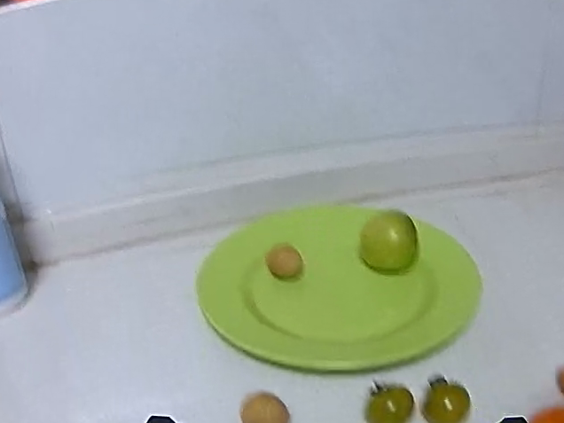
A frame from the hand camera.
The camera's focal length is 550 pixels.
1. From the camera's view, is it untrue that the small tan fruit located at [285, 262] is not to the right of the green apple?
no
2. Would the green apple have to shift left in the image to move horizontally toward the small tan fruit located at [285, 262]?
yes
